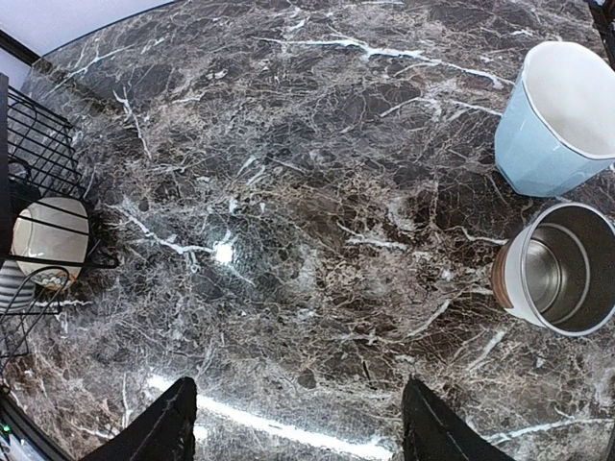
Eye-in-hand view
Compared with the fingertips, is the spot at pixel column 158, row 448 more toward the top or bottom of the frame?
Bottom.

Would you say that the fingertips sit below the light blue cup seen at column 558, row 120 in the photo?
Yes.

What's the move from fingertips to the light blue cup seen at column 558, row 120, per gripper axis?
20.5 cm right / 8.3 cm up / 15.2 cm forward.

